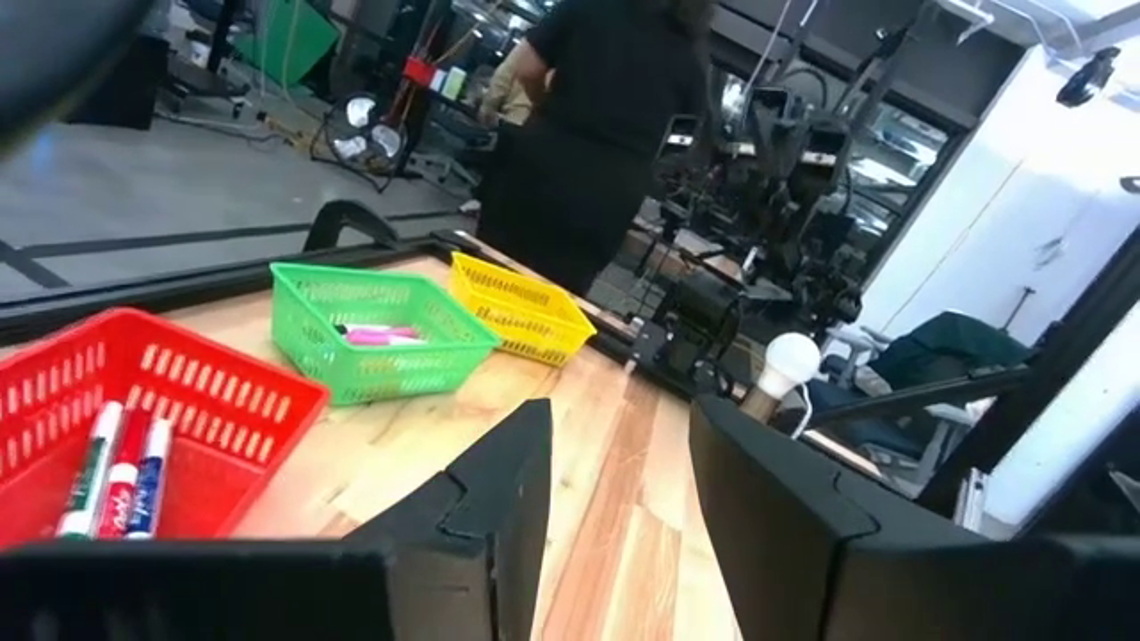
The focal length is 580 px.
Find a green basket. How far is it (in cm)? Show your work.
Position in the image: (358, 294)
Edge pixels: (273, 333), (492, 333)
Size in pixels = 492 - 273 = 219 px
Real size ~ 16.6 cm
Depth = focal length * real size / size in pixels = 580 * 16.6 / 219 = 44.0 cm
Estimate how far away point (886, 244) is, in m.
4.547
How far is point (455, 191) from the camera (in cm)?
491.1
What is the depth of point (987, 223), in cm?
406.5
